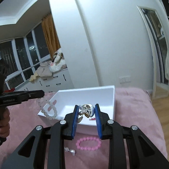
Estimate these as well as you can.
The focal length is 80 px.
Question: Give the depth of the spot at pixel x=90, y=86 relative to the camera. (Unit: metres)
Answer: 1.130 m

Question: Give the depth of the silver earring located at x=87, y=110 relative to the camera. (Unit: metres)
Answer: 0.113 m

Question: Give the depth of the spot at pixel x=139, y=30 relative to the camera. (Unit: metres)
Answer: 0.676 m

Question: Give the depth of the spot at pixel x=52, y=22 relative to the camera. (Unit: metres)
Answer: 1.483 m

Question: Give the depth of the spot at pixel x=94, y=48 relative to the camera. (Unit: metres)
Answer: 0.991 m

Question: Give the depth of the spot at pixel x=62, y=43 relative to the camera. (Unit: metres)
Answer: 0.943 m

